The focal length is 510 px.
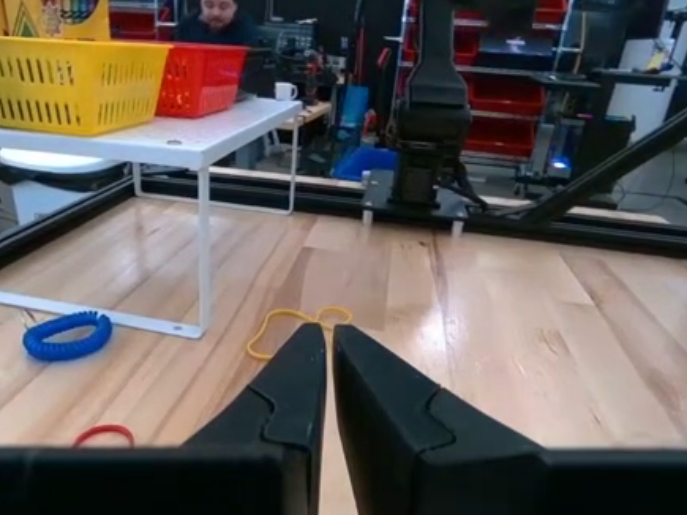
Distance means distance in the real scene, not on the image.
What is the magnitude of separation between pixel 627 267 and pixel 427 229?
213mm

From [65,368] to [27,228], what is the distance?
0.229m

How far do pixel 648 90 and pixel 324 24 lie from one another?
2234 mm

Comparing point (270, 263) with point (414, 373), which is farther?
point (270, 263)

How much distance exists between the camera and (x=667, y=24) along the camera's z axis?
3.521 m

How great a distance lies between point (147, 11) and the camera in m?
3.512

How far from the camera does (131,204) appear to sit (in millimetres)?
623

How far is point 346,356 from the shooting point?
0.294ft

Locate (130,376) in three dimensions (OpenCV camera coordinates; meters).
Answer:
(-0.136, 0.076, 0.311)

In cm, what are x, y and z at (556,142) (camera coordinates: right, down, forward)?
(144.1, -78.2, 368.4)

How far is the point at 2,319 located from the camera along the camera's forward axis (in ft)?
1.155

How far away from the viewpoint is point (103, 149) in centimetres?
31.0

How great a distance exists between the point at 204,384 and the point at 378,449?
262mm

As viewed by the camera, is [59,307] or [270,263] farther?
[270,263]

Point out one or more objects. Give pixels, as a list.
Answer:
- thin yellow rubber band [296,324]

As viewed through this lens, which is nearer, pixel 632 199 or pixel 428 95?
pixel 428 95

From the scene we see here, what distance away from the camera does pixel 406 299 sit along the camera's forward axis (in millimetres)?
456

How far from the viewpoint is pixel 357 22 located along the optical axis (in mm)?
3577
